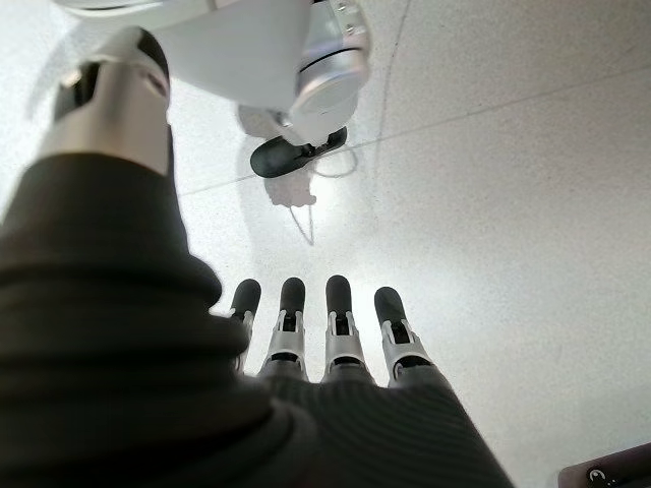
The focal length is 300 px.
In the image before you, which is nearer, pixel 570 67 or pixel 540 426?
pixel 570 67

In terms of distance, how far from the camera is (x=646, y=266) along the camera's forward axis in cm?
44.0

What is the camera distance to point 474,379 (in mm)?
509

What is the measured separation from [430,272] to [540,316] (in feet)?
0.610

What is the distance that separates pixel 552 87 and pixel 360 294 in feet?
1.280

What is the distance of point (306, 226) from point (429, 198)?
189mm

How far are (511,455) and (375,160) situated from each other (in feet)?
1.880

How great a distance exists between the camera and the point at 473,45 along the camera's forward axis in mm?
402

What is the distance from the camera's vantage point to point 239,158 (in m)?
0.464

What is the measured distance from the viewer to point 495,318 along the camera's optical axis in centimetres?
48.3

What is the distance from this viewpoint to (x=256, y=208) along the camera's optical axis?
18.82 inches

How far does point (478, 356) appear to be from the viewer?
0.499 m

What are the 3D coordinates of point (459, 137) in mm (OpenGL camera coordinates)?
(227, 155, -429)

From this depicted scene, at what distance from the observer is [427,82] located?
418 mm

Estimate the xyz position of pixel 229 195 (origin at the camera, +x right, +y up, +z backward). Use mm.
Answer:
(-110, 81, -477)

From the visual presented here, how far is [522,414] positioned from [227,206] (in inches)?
23.98

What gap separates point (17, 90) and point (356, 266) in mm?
598

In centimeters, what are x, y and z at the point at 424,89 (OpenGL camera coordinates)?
(17.4, 21.8, -42.0)

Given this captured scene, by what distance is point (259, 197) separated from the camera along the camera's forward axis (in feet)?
1.555

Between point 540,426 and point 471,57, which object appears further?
point 540,426
